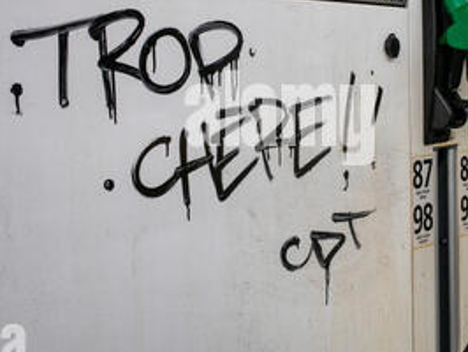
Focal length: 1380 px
(1) depth from camera for the black graffiti at 176,83
(Unit: feet) Just the number.
Solution: 7.0
(2) Please report the distance between the lens and the surface at 241,266. (Unit: feet) Just the number.
Solution: 7.4
(3) Between the surface at 437,67 and the surface at 122,169, which is further from where the shot was taken?
Solution: surface at 437,67
(4) Taking depth into account, what's the distance between the number '87' label at 423,201 and the black graffiti at 176,83? (Unit: feet) Just the number.
Solution: 2.2
(5) The surface at 50,270 and the number '87' label at 423,201: how much farther off is the second one? (Unit: feet) Just the number.
Solution: 2.0
(6) Work out how far the surface at 437,67 is from the surface at 122,169. (Unit: feet) Just the number.
Solution: 2.5
(7) Distance of the surface at 50,270 relative to the surface at 241,266? (Unit: feet) Just the number.
Solution: 1.2
